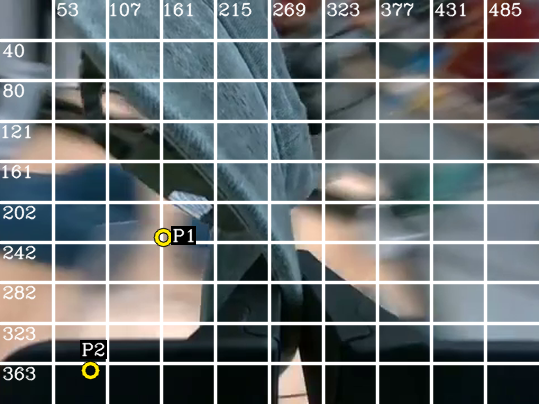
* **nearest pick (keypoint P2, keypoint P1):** Keypoint P2.
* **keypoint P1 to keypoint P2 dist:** 0.5 m.
